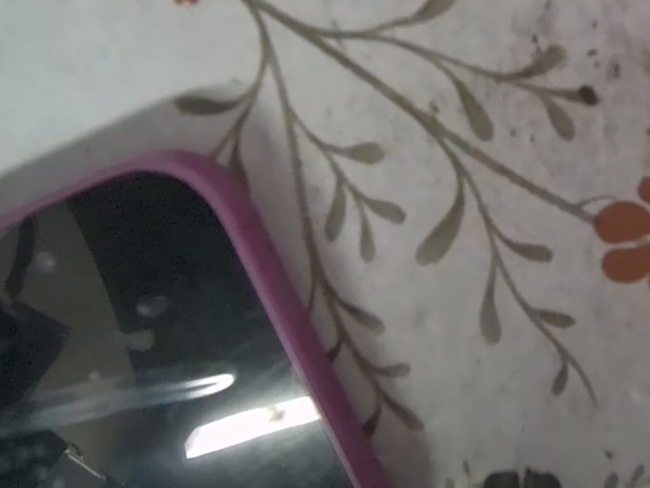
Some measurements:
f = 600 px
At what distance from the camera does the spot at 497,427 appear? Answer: Roughly 0.100 m.
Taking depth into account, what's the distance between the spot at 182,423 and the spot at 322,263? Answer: Roughly 0.030 m.
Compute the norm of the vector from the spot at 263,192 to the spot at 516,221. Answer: Roughly 0.040 m.
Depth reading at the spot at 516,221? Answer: Roughly 0.089 m.
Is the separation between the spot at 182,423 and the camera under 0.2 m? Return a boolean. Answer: True
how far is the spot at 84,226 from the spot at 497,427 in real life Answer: Roughly 0.068 m.
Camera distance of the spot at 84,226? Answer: Roughly 0.100 m.
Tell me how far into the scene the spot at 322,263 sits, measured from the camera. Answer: Roughly 0.102 m.
